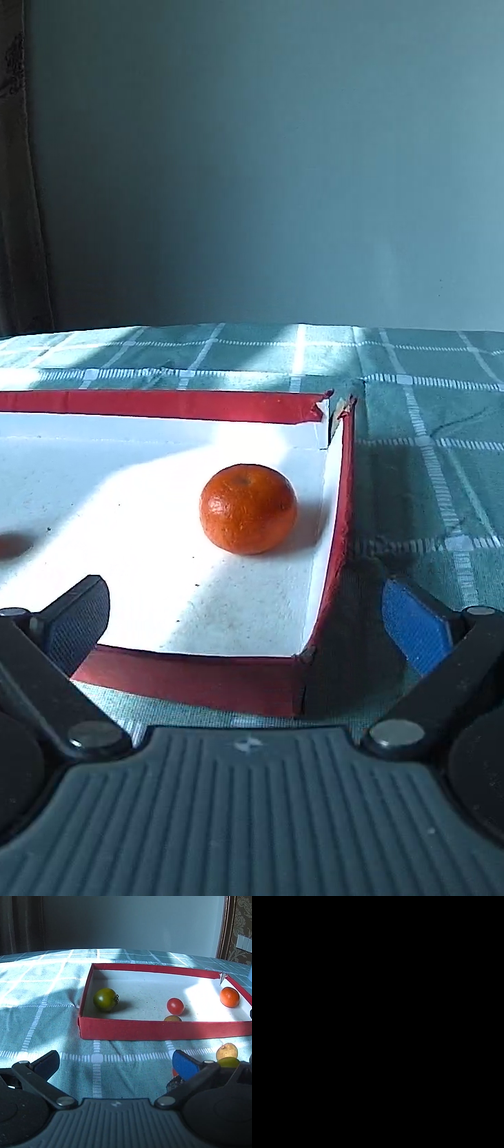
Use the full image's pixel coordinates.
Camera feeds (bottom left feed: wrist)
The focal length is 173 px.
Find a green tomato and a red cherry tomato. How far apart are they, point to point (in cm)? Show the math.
Green tomato: at (106, 999), depth ≈ 23.9 cm
Red cherry tomato: at (175, 1006), depth ≈ 24.4 cm
Offset across the image ≈ 10.2 cm
Depth offset = 24.4 - 23.9 = 0.5 cm
Total distance = sqrt(offset across the image^2 + depth offset^2) = sqrt(10.2^2 + 0.5^2) = 10.2 cm
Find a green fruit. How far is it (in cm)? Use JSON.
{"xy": [228, 1061], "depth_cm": 14.1}
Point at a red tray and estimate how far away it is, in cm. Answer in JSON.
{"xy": [167, 1030], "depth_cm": 19.8}
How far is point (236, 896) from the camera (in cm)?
67.0
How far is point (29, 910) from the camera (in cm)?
90.4
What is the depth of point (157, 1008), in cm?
27.2
